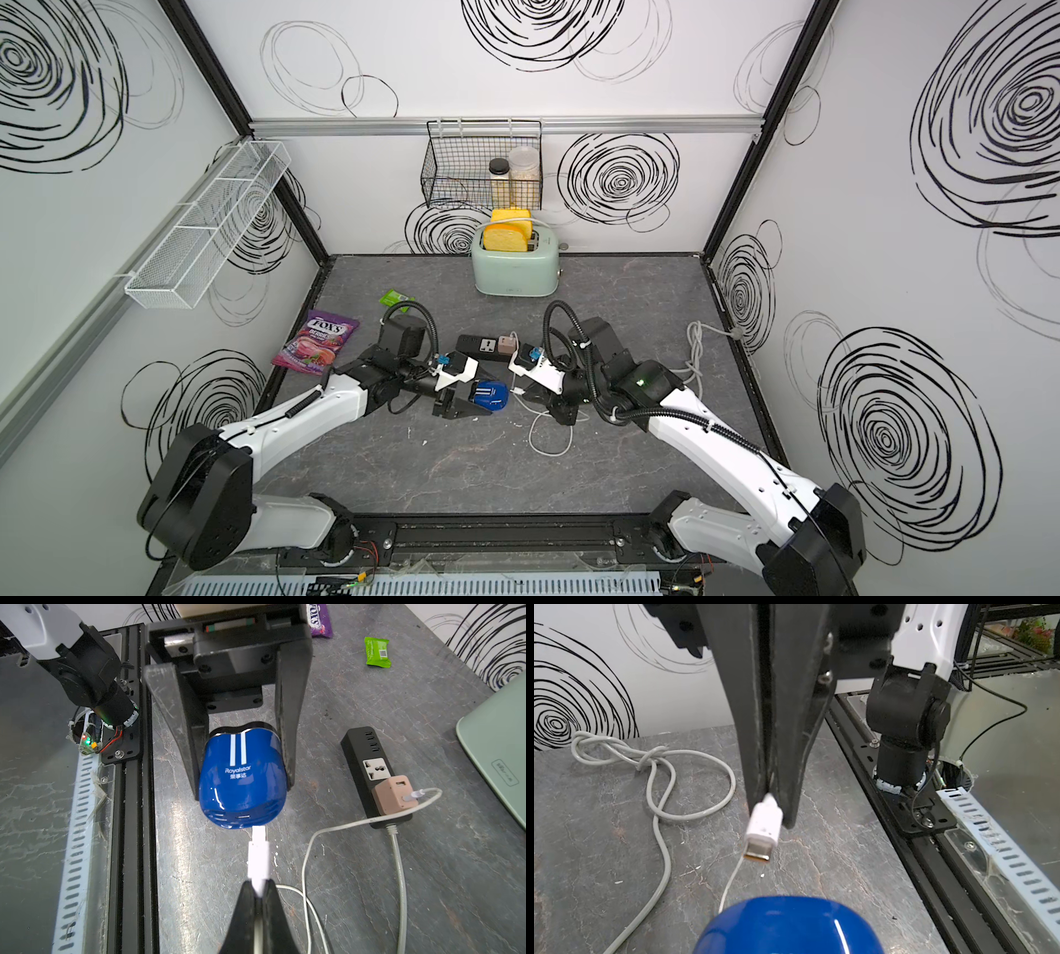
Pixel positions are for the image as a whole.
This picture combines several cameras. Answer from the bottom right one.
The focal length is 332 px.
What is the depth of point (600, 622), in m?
0.56
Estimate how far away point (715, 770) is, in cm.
52.6
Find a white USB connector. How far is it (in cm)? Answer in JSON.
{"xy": [763, 824], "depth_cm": 11.0}
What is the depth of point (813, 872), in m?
0.37
